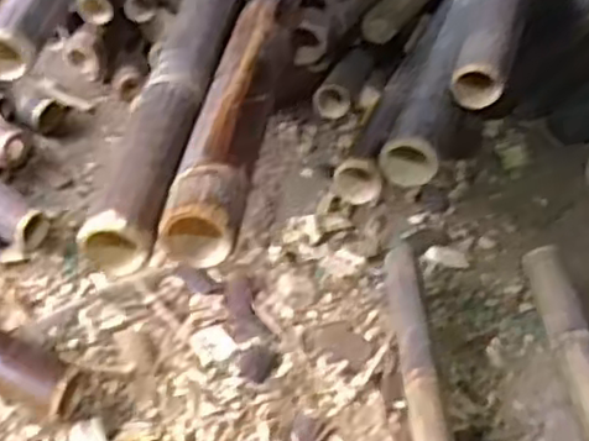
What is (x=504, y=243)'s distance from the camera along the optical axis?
3.937ft

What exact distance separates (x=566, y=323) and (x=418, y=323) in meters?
0.20

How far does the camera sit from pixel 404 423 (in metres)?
0.92

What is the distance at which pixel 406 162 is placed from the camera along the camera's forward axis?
3.424 feet

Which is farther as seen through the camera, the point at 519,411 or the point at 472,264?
the point at 472,264

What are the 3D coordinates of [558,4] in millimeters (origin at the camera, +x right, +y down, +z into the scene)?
(398, -333, 1374)

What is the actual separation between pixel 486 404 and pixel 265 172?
47.6cm

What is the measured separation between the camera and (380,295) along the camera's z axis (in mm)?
1062

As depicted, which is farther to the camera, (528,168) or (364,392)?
(528,168)

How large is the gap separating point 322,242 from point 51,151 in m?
0.41

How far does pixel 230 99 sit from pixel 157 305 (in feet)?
1.05

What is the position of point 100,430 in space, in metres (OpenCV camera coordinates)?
(-0.198, 0.214, 0.827)

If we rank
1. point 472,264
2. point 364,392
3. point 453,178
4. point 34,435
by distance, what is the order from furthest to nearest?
1. point 453,178
2. point 472,264
3. point 364,392
4. point 34,435

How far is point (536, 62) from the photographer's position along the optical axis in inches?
56.07

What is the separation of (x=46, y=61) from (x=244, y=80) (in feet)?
2.05

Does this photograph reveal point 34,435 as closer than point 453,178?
Yes

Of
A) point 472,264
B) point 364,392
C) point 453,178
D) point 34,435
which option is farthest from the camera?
point 453,178

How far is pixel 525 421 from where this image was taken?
38.11 inches

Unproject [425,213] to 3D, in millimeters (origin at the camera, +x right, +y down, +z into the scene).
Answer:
(180, -9, 1239)

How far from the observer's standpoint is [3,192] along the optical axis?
1.04 metres

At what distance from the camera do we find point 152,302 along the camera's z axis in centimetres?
98.2

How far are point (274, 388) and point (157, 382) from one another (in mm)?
128

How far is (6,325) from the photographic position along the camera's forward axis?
35.97 inches
